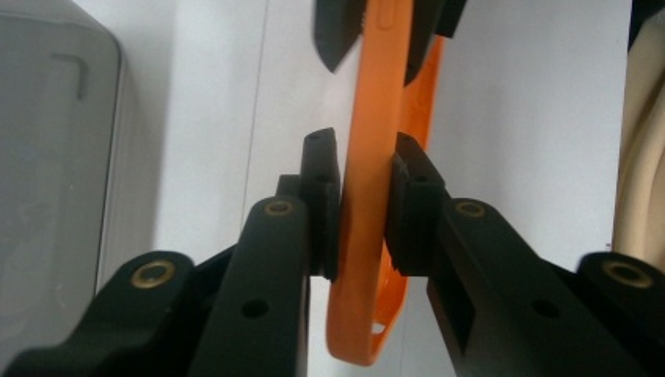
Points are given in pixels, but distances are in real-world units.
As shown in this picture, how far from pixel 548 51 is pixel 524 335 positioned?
19.9 cm

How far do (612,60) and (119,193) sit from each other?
0.918 ft

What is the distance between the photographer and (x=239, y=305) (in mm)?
48

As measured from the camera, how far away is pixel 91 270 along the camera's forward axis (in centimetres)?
17.7

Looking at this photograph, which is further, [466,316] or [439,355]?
[439,355]

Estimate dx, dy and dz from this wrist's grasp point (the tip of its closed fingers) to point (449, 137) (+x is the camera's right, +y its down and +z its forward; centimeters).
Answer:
(5.9, -2.3, 7.8)

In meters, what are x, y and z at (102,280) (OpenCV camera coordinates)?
(-0.121, 0.048, 0.178)

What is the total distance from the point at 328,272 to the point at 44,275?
0.183 metres

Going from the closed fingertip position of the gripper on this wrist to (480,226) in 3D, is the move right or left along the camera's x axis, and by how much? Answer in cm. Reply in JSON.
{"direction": "right", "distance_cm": 2.3}

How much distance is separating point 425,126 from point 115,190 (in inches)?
6.66

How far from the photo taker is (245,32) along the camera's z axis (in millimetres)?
183

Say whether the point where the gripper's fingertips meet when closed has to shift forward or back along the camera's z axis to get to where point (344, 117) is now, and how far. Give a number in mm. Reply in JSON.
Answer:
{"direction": "forward", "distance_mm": 76}

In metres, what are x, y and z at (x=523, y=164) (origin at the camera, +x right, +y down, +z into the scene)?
(0.105, -0.014, 0.186)

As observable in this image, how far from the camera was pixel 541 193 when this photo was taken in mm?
186

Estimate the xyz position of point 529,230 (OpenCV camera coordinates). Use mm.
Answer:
(108, 23, 185)

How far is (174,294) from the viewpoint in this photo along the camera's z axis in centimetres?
5.3

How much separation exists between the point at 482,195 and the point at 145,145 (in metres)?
0.184

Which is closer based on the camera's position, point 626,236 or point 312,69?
point 312,69

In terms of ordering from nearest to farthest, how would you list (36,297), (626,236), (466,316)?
(466,316), (36,297), (626,236)

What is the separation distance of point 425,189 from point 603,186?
17.6 cm

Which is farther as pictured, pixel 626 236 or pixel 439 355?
pixel 626 236

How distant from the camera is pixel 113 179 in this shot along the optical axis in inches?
7.08

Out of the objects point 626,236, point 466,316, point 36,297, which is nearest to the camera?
point 466,316

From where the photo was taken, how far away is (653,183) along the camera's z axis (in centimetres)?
25.5

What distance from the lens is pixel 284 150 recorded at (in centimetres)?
18.3

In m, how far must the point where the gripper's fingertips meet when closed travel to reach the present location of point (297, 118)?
0.086

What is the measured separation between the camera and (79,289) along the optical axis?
0.177 meters
